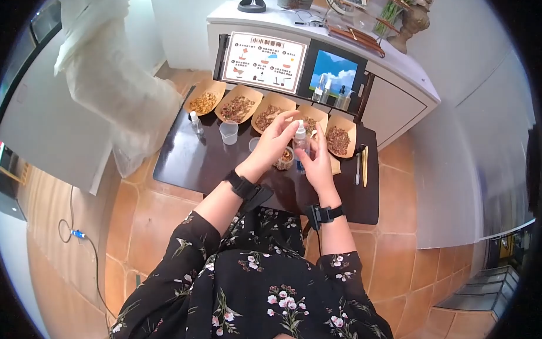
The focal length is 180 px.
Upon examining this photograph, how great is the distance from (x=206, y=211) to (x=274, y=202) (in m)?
0.368

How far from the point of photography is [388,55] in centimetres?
81.7

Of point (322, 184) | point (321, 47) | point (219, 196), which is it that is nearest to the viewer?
point (219, 196)

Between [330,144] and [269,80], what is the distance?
13.40 inches

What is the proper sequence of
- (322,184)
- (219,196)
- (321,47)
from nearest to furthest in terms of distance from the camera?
(219,196)
(322,184)
(321,47)

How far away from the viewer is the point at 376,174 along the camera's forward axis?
61.4 cm

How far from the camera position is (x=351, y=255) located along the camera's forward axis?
34.9cm

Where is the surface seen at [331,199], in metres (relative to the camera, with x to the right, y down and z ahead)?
(0.129, 0.064, 0.368)

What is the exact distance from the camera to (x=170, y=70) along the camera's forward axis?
4.970 ft

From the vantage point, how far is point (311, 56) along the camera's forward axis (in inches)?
23.17

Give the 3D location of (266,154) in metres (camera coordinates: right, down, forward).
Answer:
(-0.008, -0.029, 0.335)

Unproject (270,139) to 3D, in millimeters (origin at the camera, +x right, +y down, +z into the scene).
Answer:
(-1, -56, 337)

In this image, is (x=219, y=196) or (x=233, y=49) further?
(x=233, y=49)

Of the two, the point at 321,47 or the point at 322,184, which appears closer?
the point at 322,184

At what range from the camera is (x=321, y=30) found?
0.600 metres

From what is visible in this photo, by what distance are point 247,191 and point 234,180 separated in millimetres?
34

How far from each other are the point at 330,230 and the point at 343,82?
580 mm

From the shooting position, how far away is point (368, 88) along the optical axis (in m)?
0.639

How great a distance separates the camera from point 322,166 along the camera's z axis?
37.5cm

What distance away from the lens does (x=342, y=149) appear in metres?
0.616

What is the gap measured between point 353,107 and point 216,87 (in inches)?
22.14

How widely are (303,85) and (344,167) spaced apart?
355mm
